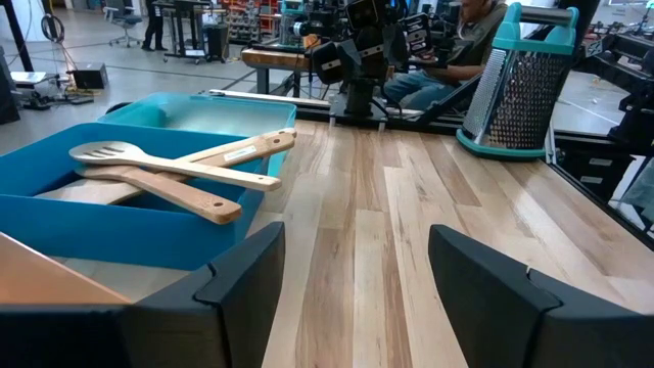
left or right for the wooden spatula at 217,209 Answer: Left for the wooden spatula at 217,209.
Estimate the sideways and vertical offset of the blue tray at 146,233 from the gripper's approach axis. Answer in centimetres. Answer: The alignment correction needed for the blue tray at 146,233 in the tool frame is 17.5 cm to the left and 8.5 cm down.
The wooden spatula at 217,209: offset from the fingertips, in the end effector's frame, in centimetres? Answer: It's 10.4 cm to the left, 5.6 cm down and 15.6 cm forward in the gripper's frame.
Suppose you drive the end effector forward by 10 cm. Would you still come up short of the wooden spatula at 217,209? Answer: yes
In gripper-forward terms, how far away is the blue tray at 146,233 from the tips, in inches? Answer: 6.6 in forward.
